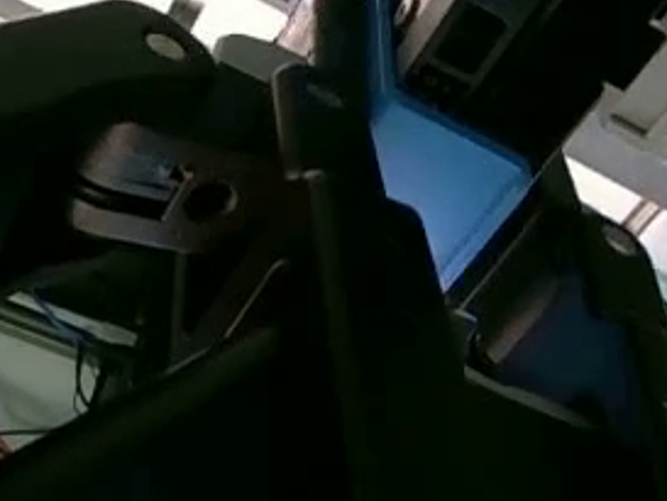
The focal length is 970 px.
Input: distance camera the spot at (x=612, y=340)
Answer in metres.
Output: Approx. 0.102 metres
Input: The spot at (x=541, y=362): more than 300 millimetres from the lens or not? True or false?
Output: False
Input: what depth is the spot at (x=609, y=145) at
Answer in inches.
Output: Approx. 10.9 inches
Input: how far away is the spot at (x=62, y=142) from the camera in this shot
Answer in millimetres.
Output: Approx. 95 millimetres
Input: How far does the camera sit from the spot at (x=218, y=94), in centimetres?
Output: Approx. 11.0 centimetres
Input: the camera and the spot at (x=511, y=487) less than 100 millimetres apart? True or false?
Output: True
